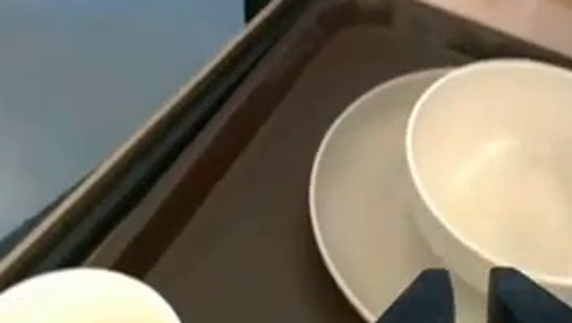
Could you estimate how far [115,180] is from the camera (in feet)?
1.35

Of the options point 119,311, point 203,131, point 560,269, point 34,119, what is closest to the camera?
point 119,311

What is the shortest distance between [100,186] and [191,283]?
78mm

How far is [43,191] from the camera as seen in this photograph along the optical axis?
1.46 metres

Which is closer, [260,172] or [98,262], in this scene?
[98,262]

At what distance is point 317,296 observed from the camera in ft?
1.25

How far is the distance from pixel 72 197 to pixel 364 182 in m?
0.17

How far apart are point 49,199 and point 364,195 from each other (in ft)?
3.80

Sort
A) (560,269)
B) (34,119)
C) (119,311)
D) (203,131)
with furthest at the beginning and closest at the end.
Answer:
(34,119), (203,131), (560,269), (119,311)

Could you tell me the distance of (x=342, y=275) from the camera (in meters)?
0.37

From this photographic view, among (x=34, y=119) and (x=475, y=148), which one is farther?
(x=34, y=119)

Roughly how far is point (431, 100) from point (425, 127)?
0.02m

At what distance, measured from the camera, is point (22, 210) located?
4.680 ft

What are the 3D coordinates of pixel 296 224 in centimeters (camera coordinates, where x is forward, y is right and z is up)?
(41.1, 0.8, -3.8)

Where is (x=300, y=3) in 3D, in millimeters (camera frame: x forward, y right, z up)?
(525, 13, 119)

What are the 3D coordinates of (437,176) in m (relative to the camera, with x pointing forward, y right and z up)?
(0.374, 0.085, -0.008)

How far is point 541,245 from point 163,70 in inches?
55.61

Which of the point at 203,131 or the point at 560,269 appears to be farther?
the point at 203,131

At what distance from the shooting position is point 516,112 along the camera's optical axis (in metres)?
0.38

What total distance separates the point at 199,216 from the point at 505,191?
0.18 metres

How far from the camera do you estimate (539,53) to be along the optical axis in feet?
1.63

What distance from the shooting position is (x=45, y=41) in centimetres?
174.4

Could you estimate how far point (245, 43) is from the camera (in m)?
0.50
